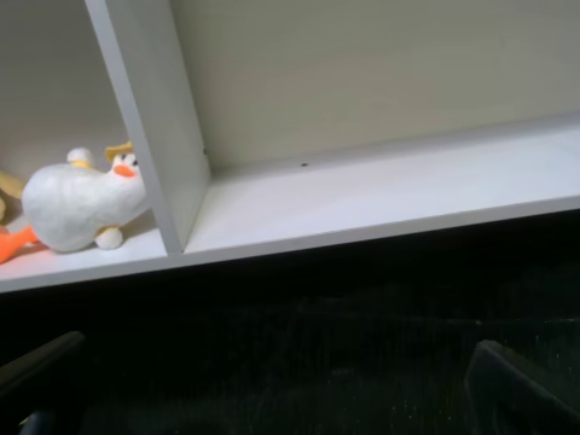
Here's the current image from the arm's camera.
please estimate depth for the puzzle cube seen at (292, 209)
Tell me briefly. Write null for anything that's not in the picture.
null
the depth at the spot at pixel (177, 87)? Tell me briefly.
Its depth is about 37.8 cm.
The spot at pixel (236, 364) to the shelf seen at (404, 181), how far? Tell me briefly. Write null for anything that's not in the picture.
It's about 22.3 cm.
